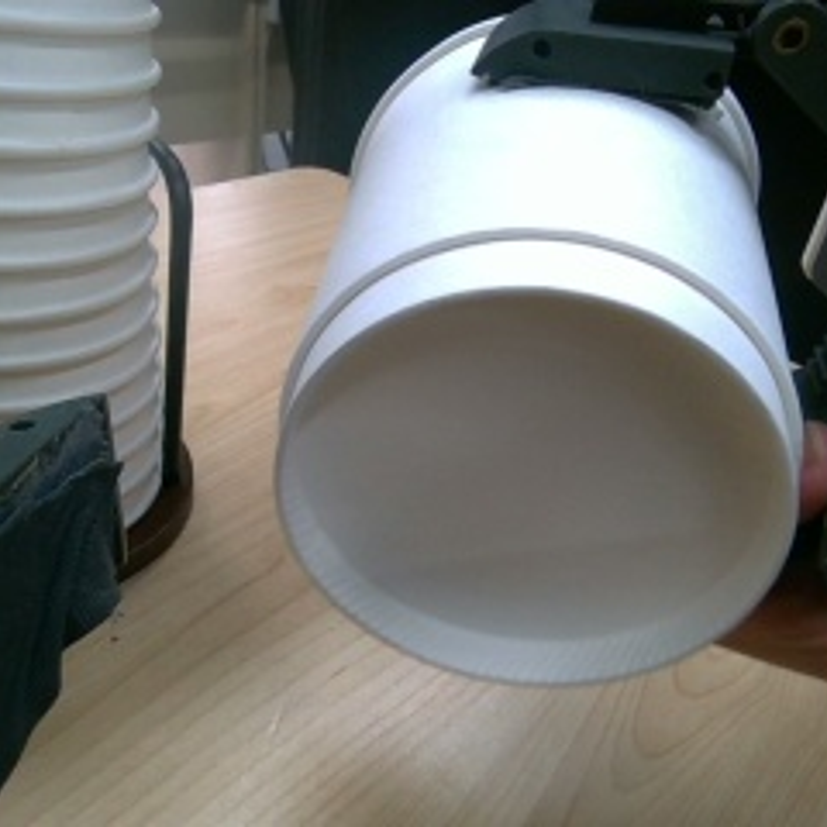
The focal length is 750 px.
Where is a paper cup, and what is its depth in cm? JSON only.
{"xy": [539, 422], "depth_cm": 8.7}
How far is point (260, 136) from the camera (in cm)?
193.7
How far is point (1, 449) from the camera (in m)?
0.077
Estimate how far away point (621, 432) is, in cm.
8.6
